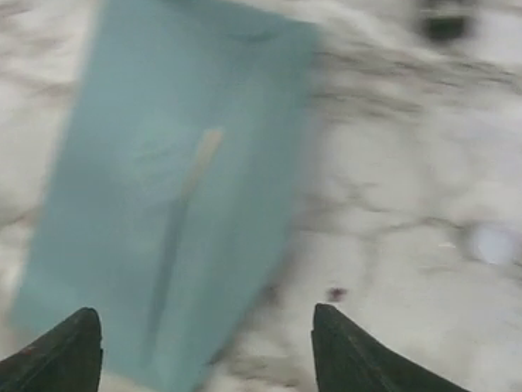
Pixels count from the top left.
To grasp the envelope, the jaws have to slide left.
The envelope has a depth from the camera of 31.1 cm.
